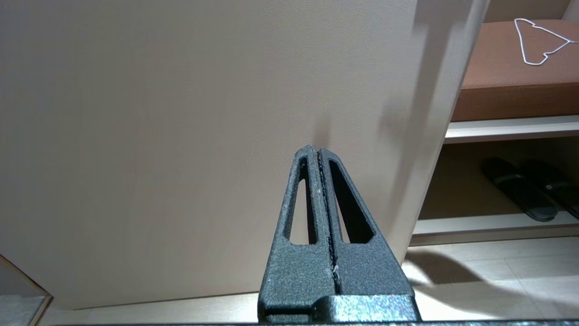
the spot at pixel column 70, row 187 depth (from camera)	54 cm
Euclidean distance the spot at pixel column 175, row 232 to the spot at pixel column 216, row 58	40 cm
range offset the spot at pixel column 119, row 168 behind the spot at pixel column 290, row 21	13 cm
the spot at pixel column 324, row 58 observed depth	43 cm
the spot at pixel column 324, row 58 to the spot at pixel column 271, row 143 dist	17 cm
lens-to-spot at pixel column 271, row 143 distance	52 cm
the spot at pixel column 175, row 232 camera range	64 cm
the spot at pixel column 216, row 58 distance to camera	42 cm
